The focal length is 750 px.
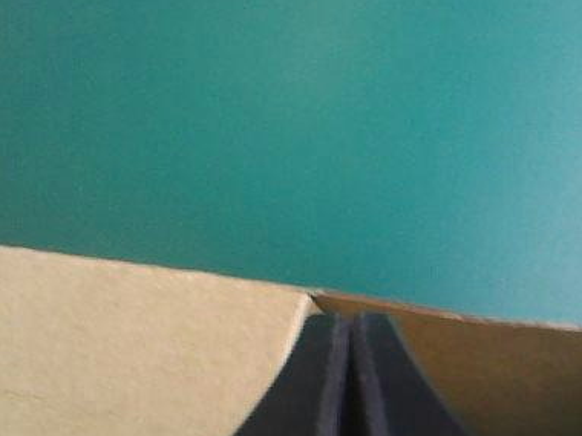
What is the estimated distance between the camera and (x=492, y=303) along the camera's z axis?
38.3cm

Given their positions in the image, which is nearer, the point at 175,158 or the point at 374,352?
the point at 374,352

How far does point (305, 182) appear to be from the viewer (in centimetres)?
43.8

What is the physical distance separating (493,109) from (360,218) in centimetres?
9.6

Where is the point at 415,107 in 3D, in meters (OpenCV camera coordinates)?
(0.072, -0.064, 0.429)

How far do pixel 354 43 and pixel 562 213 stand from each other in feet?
0.532

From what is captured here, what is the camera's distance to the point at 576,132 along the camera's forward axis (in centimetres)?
39.3

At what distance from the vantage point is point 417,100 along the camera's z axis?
0.431m

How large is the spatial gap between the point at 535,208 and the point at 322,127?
0.434ft

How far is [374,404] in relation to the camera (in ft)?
0.300

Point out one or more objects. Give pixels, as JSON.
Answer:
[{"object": "board", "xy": [49, 329]}]

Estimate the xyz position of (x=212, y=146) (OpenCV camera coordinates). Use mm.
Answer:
(-48, -44, 464)

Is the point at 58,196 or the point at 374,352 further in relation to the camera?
the point at 58,196

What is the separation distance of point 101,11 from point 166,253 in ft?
0.562

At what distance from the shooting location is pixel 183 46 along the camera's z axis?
1.602 feet

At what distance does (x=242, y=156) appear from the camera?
1.497 feet

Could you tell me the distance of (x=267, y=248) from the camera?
1.423ft
